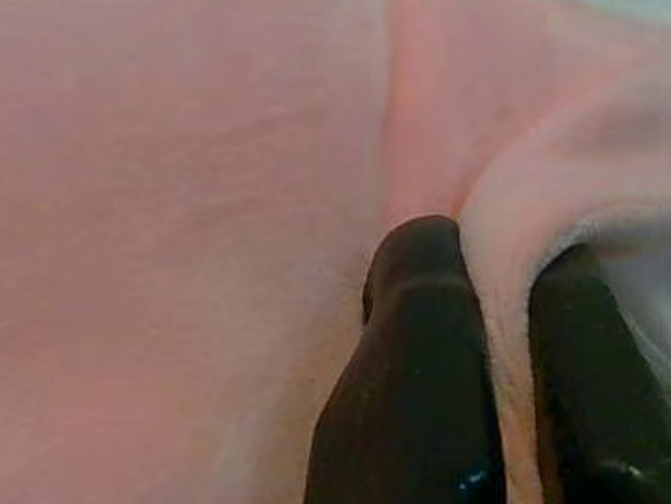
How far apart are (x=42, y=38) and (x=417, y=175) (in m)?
0.059

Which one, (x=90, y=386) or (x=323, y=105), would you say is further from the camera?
(x=323, y=105)

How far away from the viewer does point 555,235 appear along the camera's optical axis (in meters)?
0.078

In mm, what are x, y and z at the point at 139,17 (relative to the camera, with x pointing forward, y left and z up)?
(123, 31, 37)

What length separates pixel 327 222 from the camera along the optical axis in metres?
0.106

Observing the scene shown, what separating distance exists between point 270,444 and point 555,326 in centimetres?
3.6

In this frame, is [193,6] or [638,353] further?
[193,6]

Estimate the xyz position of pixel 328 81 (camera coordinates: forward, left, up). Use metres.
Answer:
(0.120, 0.001, 0.027)

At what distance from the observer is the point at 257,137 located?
0.112 meters

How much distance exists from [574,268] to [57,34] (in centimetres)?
8.5

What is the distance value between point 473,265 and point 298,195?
38mm

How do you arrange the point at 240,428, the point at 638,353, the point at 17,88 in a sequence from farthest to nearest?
the point at 17,88, the point at 240,428, the point at 638,353

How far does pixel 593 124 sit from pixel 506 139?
0.043ft

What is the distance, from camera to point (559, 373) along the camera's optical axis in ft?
0.205

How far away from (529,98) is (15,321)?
8.1 cm

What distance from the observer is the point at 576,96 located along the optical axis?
120 mm

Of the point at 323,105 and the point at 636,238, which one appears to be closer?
the point at 636,238

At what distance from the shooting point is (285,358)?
0.307 ft

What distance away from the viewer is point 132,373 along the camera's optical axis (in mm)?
92

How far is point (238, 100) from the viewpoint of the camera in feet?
0.378

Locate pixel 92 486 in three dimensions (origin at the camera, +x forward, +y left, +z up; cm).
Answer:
(8.3, 2.5, -2.4)

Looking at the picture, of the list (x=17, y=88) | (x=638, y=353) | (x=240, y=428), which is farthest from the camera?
(x=17, y=88)

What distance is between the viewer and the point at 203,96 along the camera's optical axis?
11.5 centimetres
